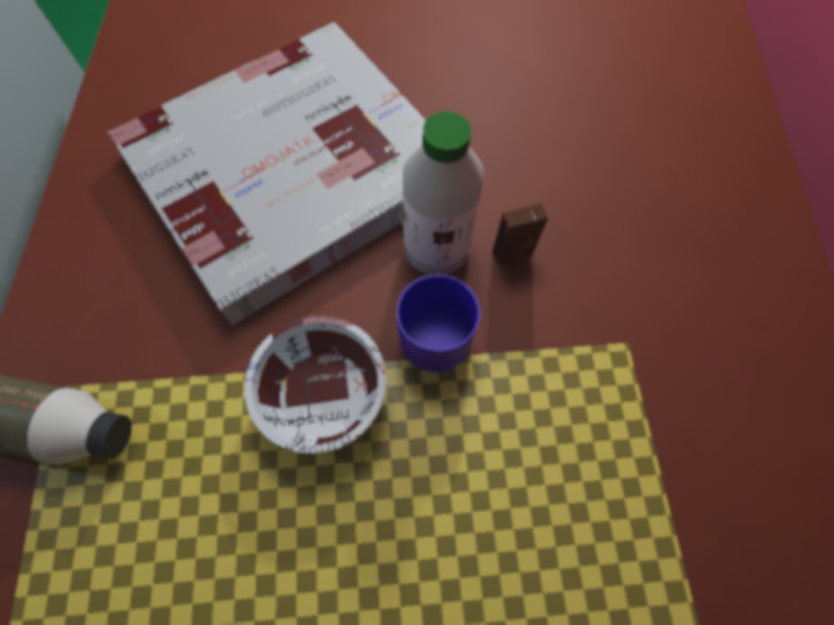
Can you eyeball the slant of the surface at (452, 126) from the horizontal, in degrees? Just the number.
0

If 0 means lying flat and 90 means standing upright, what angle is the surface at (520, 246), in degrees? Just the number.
90

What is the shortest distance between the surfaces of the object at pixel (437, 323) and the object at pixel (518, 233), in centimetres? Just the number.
6

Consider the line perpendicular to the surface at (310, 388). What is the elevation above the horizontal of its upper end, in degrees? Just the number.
90

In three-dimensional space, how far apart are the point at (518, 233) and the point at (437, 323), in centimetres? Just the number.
9

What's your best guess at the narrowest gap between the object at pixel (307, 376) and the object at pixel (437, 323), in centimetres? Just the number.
2

